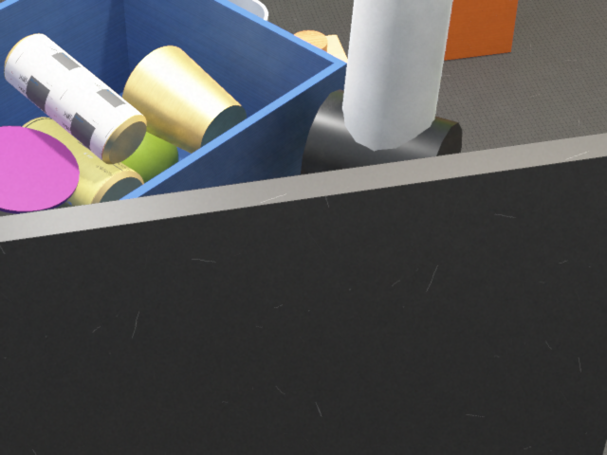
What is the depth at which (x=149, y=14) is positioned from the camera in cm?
137.2

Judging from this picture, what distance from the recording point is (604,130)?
266.5 cm

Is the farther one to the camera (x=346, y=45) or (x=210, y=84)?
(x=346, y=45)

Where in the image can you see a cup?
(180, 100)

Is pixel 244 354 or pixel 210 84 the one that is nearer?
pixel 244 354

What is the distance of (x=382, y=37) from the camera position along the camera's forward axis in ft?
3.47

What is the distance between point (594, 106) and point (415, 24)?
174.9 centimetres

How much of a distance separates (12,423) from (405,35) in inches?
17.33

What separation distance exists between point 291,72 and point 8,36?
0.27 meters

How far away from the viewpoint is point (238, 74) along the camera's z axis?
1319 millimetres

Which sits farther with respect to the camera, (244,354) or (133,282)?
(244,354)

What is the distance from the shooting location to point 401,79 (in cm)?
107.3

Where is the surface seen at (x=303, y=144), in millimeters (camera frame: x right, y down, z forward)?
(0, -74, 1221)

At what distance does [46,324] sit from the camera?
0.76m

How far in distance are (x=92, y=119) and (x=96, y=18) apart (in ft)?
0.78

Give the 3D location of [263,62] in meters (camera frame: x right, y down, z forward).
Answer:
(-0.038, -0.156, 1.282)

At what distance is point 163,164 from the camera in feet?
4.22

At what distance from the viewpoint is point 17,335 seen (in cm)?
75.7
